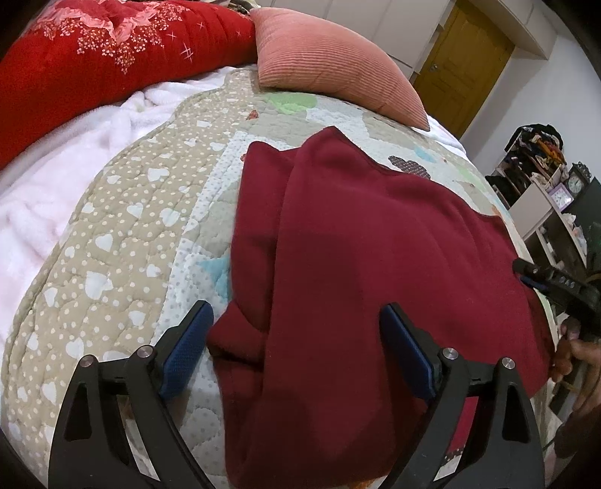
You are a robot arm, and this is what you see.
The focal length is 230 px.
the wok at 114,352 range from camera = wok not visible
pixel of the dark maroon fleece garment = 361,256
